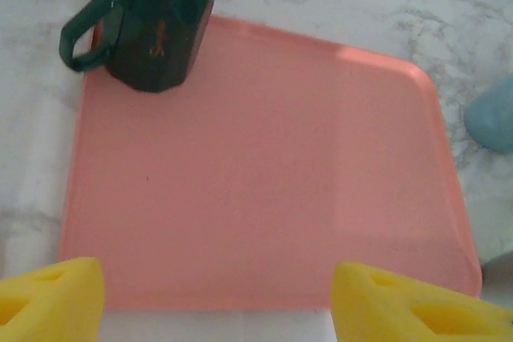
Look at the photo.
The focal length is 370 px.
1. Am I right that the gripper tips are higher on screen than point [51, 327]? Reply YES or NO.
YES.
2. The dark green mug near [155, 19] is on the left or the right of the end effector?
I'd say left.
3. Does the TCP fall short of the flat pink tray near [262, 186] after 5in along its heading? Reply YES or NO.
YES
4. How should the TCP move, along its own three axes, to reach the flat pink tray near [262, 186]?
Go 38mm to the right, 101mm down and 202mm forward.
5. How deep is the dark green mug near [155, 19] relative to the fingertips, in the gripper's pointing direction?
Still 193mm.
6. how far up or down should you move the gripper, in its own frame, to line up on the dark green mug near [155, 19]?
The TCP, moving up or down in the tool frame to center on the dark green mug near [155, 19], needs to go 38mm up.
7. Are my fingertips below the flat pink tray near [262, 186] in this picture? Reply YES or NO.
YES.
